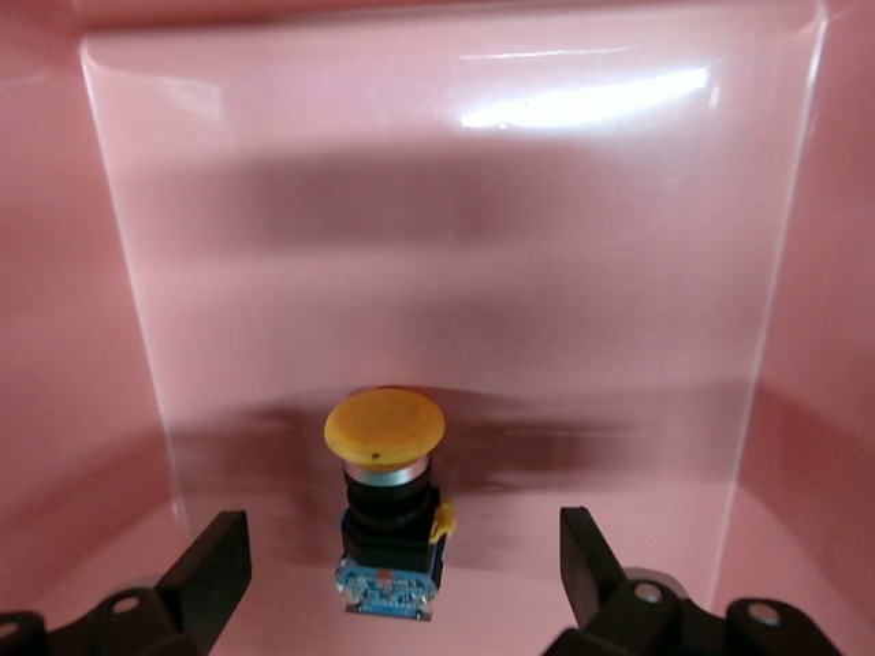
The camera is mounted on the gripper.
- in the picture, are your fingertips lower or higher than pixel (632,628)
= higher
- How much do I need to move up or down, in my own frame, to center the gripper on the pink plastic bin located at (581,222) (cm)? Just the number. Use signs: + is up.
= +9
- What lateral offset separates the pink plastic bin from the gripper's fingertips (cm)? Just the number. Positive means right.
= +5
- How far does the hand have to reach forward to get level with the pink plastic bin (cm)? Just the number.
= 1
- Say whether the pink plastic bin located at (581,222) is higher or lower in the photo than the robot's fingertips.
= higher
